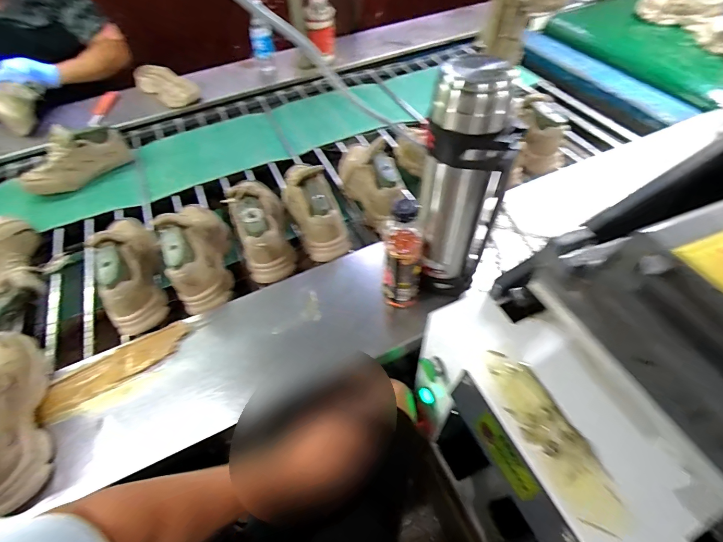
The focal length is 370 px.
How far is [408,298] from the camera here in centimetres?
69.2

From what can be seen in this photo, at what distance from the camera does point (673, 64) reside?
1422 mm

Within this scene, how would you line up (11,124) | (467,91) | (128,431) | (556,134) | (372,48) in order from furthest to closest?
(372,48), (11,124), (556,134), (128,431), (467,91)

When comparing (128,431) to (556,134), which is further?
(556,134)

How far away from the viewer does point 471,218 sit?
0.592 metres

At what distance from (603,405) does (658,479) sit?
84 millimetres

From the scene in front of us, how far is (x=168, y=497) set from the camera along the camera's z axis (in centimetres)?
37.9

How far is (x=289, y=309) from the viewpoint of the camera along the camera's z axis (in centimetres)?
69.8

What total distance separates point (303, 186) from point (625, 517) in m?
0.710

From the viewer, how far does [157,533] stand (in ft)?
1.237

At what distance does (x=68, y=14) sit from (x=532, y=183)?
1.406m

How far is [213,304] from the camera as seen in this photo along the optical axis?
0.738m

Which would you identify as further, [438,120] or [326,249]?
[326,249]

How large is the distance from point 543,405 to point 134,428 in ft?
2.003

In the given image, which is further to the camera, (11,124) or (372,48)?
(372,48)

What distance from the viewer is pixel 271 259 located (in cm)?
75.4

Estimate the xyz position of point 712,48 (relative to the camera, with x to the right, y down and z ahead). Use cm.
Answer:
(121.2, -77.0, 128.2)

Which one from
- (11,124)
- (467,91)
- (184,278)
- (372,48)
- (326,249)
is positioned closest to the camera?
(467,91)

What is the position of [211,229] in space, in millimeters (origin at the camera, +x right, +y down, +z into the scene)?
(-315, -88, 778)

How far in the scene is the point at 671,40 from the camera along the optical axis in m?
1.445

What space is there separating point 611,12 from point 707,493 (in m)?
1.842

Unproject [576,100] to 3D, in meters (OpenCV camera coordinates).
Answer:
(0.671, -0.533, 1.158)

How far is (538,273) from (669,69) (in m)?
1.517
